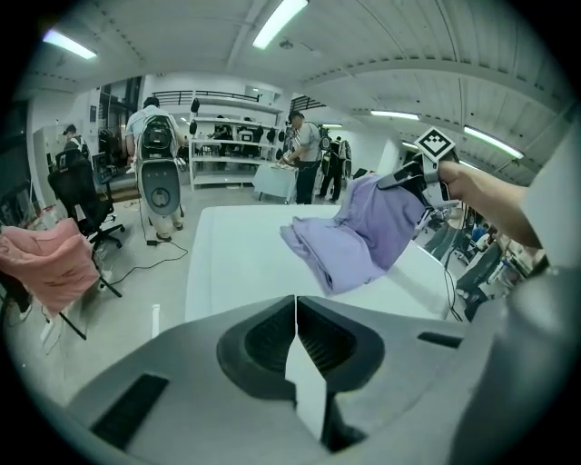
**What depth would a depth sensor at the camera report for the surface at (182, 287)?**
883 mm

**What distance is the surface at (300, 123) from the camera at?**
1808 mm

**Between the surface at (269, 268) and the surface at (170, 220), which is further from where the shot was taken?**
the surface at (170, 220)

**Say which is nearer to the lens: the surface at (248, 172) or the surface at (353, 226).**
the surface at (353, 226)

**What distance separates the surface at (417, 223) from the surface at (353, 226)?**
158 mm

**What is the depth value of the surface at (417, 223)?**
255 mm

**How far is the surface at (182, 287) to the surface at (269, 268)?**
1110 mm

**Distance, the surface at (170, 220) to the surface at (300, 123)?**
2373 mm

